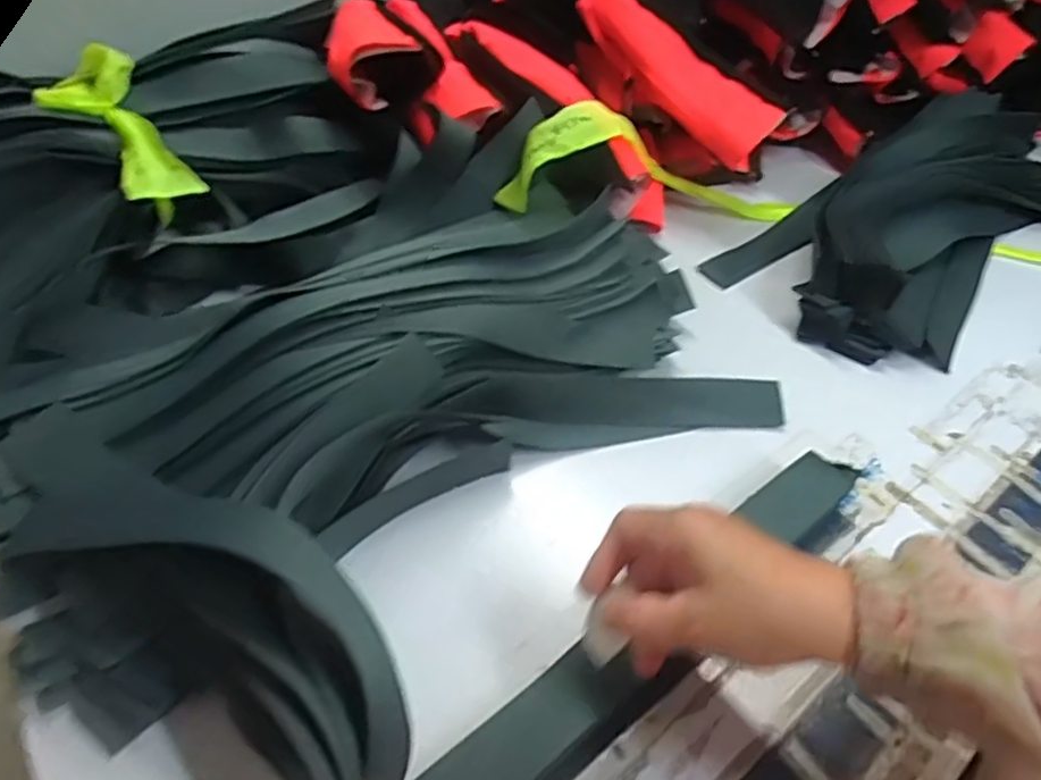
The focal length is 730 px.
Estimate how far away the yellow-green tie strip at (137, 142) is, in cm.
57.4
